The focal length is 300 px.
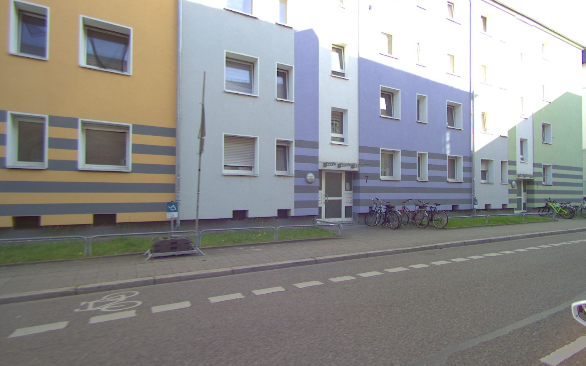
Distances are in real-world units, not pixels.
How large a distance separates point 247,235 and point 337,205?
5416mm

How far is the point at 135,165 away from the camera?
894 cm

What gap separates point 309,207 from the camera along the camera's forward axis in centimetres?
1177

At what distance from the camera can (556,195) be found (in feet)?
70.1

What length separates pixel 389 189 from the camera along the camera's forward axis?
1384 cm

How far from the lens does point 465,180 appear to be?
1648cm

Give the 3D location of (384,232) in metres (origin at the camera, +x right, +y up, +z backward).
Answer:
(3.02, -1.54, -10.18)

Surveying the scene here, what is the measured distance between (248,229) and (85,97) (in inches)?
231

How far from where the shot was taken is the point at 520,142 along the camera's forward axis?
63.8ft

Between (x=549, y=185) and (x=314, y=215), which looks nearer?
(x=314, y=215)

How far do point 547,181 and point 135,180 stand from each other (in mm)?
24966

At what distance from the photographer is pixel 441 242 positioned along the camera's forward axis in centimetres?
903

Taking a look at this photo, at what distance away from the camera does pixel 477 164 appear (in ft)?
55.9

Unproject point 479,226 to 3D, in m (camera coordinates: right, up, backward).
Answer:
(7.40, -1.60, -12.07)

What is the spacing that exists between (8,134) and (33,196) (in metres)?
1.64

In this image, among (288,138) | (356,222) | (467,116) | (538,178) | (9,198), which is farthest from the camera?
(538,178)

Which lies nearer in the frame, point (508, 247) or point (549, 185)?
point (508, 247)

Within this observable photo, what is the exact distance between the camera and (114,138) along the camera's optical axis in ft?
29.6

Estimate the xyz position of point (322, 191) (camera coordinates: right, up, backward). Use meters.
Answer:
(1.15, -0.23, -12.61)

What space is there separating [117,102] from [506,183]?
67.4ft

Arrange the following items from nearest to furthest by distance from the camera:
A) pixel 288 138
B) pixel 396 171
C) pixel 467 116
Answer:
1. pixel 288 138
2. pixel 396 171
3. pixel 467 116

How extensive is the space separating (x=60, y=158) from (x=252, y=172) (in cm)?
549

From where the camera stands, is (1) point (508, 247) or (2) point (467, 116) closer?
(1) point (508, 247)
